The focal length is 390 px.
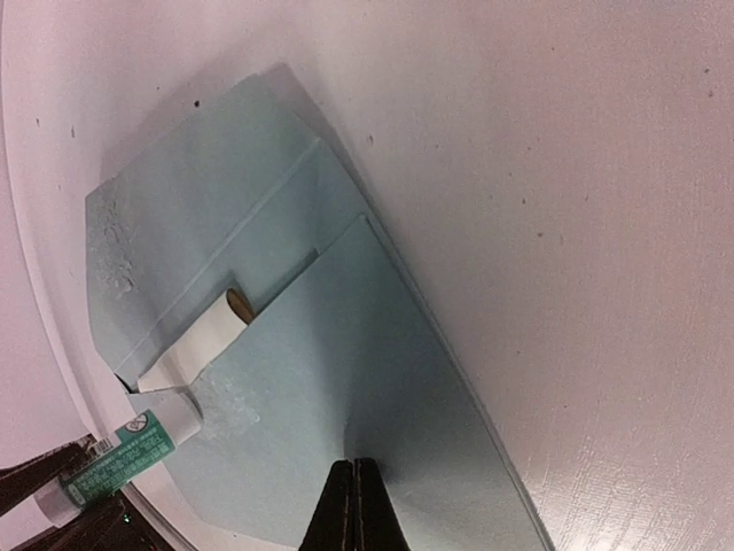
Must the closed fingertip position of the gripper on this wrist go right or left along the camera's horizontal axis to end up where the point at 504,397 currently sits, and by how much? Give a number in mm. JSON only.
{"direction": "right", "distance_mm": 27}

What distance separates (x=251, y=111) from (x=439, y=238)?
50 millimetres

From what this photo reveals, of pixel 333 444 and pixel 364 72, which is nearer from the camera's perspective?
pixel 364 72

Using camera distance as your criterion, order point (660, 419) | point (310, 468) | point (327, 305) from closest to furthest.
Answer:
point (660, 419) → point (327, 305) → point (310, 468)

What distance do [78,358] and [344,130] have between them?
372 millimetres

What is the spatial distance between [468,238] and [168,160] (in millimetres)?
90

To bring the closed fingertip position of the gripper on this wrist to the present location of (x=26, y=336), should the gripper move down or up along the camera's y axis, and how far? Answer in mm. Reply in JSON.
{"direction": "down", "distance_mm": 34}

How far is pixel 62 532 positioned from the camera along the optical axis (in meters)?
0.087

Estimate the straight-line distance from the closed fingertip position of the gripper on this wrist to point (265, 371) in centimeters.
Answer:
3.7

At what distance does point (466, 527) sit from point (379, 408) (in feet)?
0.127

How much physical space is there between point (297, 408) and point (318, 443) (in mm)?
12

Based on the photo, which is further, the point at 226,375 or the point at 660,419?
the point at 226,375

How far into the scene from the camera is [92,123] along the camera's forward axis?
137 mm

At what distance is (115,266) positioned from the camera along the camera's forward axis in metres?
0.154

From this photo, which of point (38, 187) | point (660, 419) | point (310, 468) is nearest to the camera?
point (660, 419)

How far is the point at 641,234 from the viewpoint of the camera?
45 mm

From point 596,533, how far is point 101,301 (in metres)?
0.229

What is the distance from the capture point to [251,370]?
0.107 m

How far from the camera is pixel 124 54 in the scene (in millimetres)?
107

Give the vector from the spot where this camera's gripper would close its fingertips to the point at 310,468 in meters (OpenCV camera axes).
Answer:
(-0.014, 0.005, 0.015)

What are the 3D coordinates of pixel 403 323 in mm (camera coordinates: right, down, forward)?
(8, 9, 73)

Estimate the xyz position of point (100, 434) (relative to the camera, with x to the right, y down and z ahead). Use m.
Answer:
(-0.328, 0.201, 0.399)

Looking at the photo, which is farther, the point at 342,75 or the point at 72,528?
the point at 72,528

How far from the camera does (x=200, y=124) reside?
91 mm

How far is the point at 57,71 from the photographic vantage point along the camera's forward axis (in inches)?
6.23

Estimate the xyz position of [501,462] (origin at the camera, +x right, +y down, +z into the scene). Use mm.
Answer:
(28, 37, 69)

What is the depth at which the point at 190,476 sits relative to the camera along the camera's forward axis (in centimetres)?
18.5
